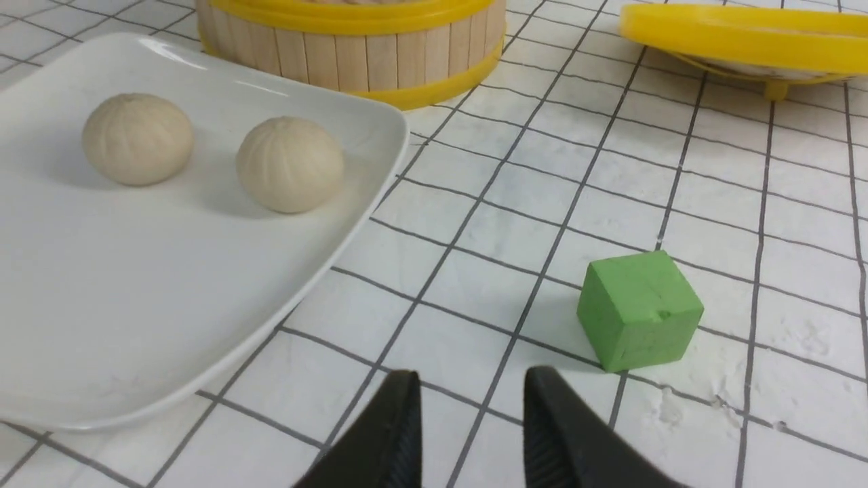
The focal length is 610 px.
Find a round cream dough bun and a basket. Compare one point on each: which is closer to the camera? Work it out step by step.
Round cream dough bun: at (137, 134), depth ≈ 30.5 cm
Basket: at (402, 53), depth ≈ 37.6 cm
Depths: 30.5 < 37.6
Answer: round cream dough bun
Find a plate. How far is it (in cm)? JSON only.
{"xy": [158, 273], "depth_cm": 28.5}
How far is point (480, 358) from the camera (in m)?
0.262
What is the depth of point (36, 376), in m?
0.243
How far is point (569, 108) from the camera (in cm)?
41.2
